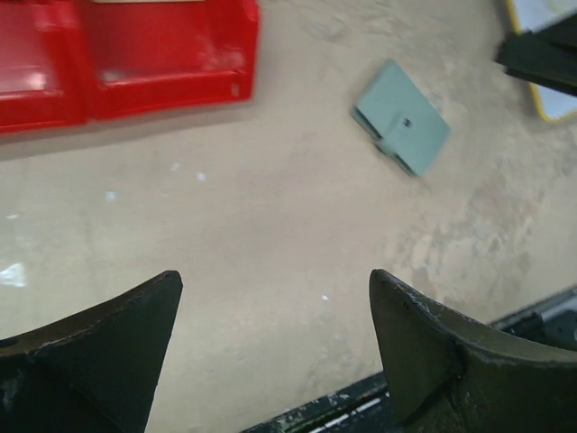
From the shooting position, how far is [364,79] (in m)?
0.363

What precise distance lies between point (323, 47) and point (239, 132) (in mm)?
125

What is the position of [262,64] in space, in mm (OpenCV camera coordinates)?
(-28, -141, 319)

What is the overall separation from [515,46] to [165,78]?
0.903ft

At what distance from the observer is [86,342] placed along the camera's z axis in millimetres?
79

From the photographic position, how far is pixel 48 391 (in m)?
0.066

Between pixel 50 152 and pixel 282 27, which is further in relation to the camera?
pixel 282 27

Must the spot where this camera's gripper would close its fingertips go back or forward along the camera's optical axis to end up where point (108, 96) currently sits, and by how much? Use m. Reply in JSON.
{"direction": "forward", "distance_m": 0.082}

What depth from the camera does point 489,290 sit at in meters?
0.440

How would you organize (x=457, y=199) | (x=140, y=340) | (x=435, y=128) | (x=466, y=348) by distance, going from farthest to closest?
(x=457, y=199) > (x=435, y=128) > (x=140, y=340) > (x=466, y=348)

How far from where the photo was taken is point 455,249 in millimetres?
416

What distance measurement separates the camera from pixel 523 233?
1.531ft

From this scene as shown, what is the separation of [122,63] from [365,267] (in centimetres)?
28.6

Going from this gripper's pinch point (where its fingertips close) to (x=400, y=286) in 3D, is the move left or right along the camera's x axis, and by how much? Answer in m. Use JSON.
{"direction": "right", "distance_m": 0.045}

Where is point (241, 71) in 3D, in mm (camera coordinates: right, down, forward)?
(-39, -111, 263)

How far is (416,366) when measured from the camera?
0.094m

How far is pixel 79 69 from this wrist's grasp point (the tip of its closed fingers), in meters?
0.177

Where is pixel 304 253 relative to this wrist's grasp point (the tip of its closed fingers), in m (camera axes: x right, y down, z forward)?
(0.019, 0.007, 0.188)

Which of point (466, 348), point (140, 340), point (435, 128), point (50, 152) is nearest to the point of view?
point (466, 348)

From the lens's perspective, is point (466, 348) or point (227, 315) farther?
point (227, 315)

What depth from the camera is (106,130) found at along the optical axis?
10.56 inches

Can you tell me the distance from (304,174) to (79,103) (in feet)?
0.619

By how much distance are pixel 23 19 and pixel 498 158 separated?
1.634 ft

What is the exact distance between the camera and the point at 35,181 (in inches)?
9.84

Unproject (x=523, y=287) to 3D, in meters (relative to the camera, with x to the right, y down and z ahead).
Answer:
(0.311, 0.091, 0.468)

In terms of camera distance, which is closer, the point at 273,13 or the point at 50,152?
the point at 50,152

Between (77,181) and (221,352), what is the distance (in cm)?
18.1
